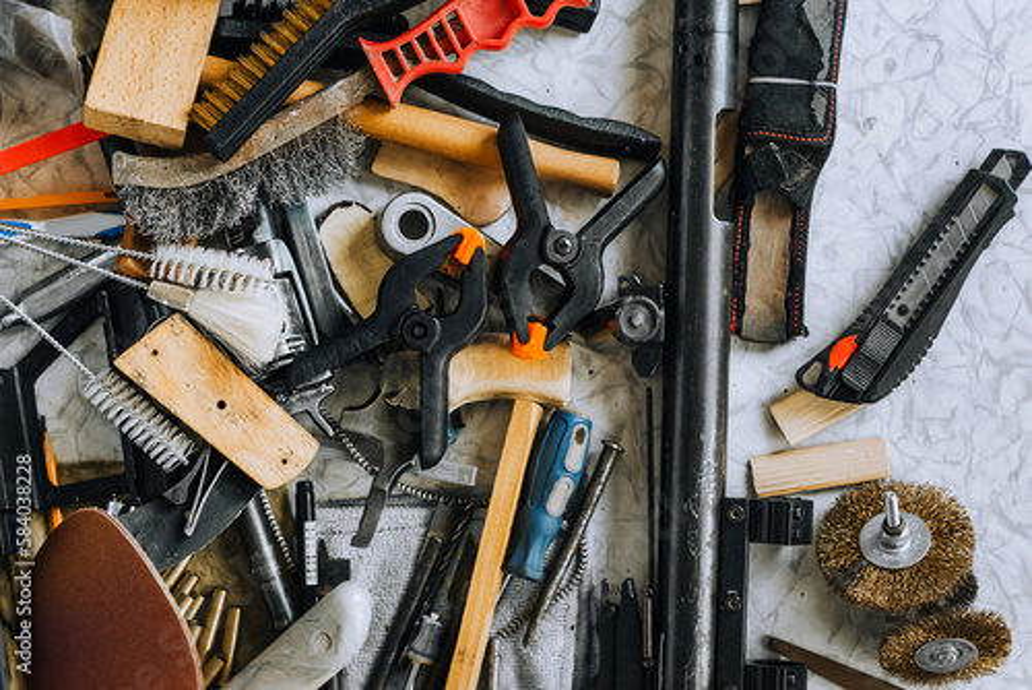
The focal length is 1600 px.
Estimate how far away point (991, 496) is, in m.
0.89
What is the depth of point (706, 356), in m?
0.85
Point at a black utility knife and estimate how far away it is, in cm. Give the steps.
Location: (919, 290)
Opposite edges: (832, 399), (1022, 153)
Apparent size = √((1022 - 832)² + (399 - 153)²) = 311 px
Actual size ≈ 16.8 cm
Depth = focal length × actual size / apparent size = 1600 × 16.8 / 311 = 86.4 cm
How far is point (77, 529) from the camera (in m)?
0.78
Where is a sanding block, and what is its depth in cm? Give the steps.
Location: (217, 401)
Opposite edges: (141, 339), (302, 469)
Apparent size = √((302 - 141)² + (469 - 339)²) = 207 px
Actual size ≈ 10.5 cm
Depth = focal length × actual size / apparent size = 1600 × 10.5 / 207 = 81.2 cm
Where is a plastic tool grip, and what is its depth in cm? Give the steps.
Location: (547, 492)
Opposite edges: (521, 575), (574, 414)
Apparent size = √((574 - 521)² + (575 - 414)²) = 169 px
Actual size ≈ 9.0 cm
Depth = focal length × actual size / apparent size = 1600 × 9.0 / 169 = 85.2 cm
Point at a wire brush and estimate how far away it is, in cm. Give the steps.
Location: (250, 172)
Opposite edges: (126, 215), (372, 87)
Apparent size = √((372 - 126)² + (215 - 87)²) = 277 px
Actual size ≈ 14.2 cm
Depth = focal length × actual size / apparent size = 1600 × 14.2 / 277 = 82.0 cm
